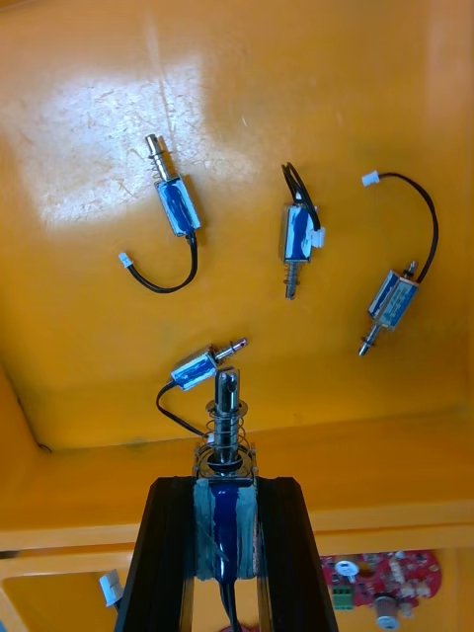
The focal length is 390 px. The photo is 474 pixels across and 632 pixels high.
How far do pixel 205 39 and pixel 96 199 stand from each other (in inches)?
3.95

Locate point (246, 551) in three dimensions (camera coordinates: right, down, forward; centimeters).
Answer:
(0.4, 5.8, 9.1)

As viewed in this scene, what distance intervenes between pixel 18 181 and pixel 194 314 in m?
0.127

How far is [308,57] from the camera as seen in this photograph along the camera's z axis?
18.7 centimetres

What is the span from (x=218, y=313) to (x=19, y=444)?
6.91 inches

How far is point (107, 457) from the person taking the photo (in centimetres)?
27.6

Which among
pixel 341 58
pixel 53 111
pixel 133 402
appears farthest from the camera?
pixel 133 402

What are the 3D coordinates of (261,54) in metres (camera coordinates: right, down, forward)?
(0.016, -0.123, 0.188)

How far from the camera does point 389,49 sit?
0.182m

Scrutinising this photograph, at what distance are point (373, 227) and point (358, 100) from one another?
0.212ft

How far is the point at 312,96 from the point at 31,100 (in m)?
0.148

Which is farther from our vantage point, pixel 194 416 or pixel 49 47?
pixel 194 416

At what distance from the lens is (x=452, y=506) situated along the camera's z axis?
0.195 metres

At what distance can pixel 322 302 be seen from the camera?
23.0cm

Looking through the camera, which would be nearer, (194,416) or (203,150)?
(203,150)

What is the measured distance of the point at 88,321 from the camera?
0.249 meters

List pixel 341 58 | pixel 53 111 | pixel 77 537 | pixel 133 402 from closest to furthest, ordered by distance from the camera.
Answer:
pixel 341 58 < pixel 53 111 < pixel 77 537 < pixel 133 402

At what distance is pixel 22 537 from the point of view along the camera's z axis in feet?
0.762

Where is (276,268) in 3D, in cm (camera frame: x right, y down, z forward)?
(2.9, -2.2, 22.5)

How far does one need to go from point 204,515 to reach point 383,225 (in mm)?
177

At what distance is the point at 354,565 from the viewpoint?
10.72 inches

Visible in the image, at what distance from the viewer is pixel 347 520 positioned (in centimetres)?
20.4
